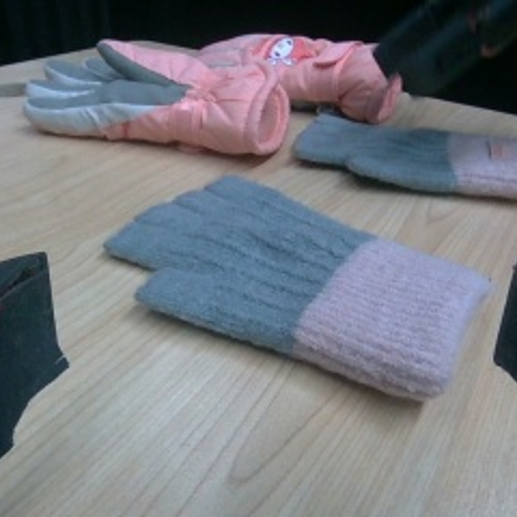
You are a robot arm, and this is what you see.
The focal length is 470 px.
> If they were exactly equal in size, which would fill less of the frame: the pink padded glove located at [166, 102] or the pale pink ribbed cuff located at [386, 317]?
the pink padded glove
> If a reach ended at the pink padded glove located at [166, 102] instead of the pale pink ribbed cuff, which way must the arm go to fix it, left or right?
right
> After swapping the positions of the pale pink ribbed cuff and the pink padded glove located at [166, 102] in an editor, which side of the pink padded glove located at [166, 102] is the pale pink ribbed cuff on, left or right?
left
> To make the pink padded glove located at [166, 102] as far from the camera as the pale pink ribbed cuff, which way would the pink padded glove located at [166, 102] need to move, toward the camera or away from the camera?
toward the camera
